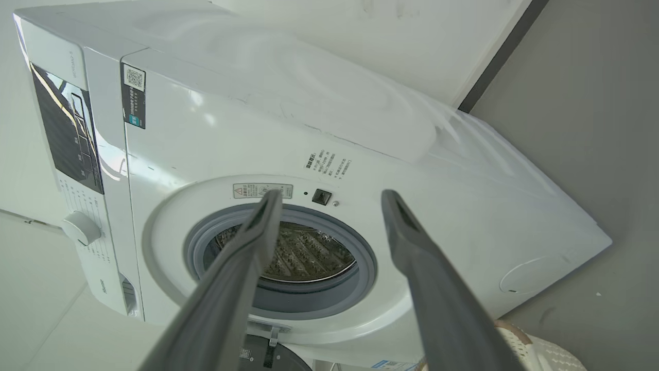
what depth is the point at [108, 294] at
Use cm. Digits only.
52.6

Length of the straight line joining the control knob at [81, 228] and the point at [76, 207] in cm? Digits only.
3.3

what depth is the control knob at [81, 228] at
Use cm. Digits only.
37.7

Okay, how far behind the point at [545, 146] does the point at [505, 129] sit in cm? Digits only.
12.9

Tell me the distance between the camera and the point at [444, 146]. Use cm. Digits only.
40.6

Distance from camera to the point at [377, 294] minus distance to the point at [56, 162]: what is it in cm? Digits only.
17.3

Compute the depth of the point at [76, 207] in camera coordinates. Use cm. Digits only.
37.9

